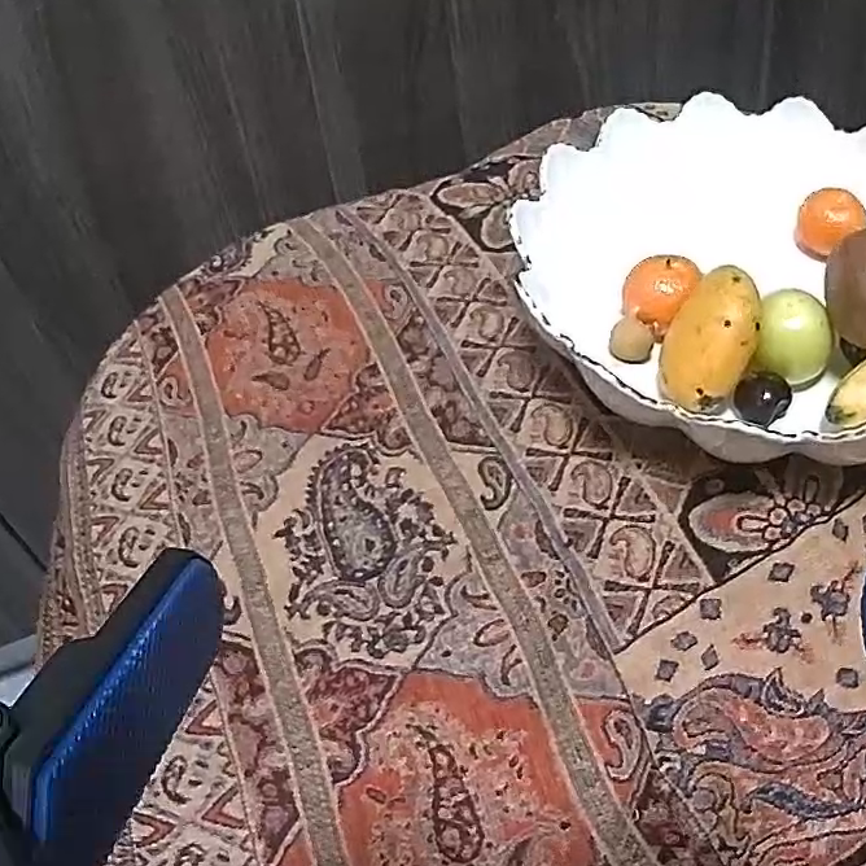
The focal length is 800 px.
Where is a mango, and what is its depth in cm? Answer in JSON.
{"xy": [708, 336], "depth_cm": 36.7}
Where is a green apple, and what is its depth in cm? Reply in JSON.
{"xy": [792, 336], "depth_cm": 38.0}
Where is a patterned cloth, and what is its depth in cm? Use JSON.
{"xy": [420, 617], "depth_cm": 32.1}
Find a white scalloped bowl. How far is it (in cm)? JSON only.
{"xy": [681, 175], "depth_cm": 50.1}
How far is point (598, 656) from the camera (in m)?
0.305
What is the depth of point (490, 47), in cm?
59.3
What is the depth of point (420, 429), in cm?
39.9
